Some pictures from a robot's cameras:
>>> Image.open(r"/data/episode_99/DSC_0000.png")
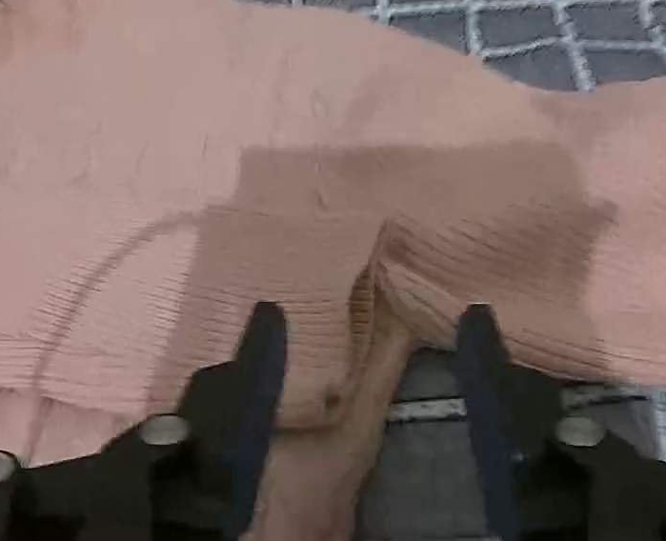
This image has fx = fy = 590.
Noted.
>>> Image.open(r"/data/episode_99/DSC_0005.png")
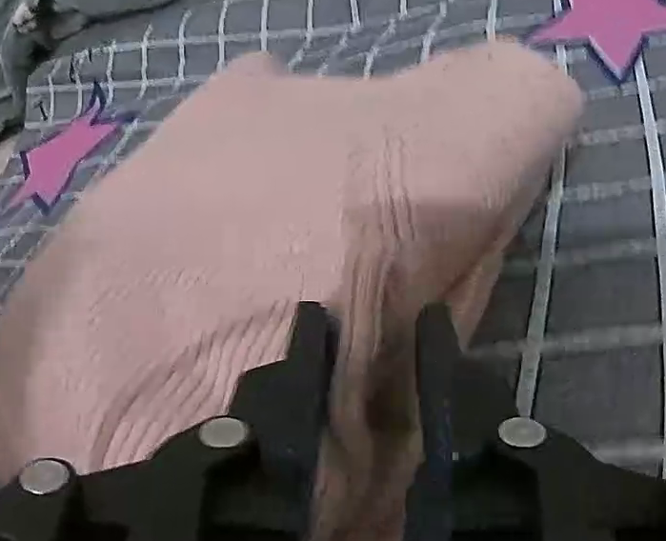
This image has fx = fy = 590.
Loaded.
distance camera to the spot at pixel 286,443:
0.083 meters
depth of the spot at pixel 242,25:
0.480 meters
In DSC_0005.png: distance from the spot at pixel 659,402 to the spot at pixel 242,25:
0.456 meters
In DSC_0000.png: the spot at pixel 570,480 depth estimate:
0.069 meters
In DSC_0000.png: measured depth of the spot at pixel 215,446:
0.078 meters
